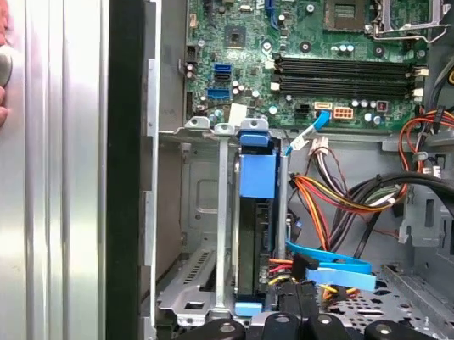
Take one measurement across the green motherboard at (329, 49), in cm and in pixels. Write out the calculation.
Real span ≈ 23.9 cm
Endpoints: (187, 49), (426, 49)
Span in the image = 426 − 187 = 239 px
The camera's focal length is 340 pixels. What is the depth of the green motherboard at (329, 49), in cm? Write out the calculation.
Depth = focal length × real span ÷ span in the image = 340 × 23.9 ÷ 239 = 34.0 cm
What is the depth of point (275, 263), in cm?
20.8
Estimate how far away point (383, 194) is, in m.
0.315
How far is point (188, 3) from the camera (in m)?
0.335
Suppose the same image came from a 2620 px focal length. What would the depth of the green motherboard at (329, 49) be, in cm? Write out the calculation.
Depth = focal length × real span ÷ span in the image = 2620 × 23.9 ÷ 239 = 262.0 cm
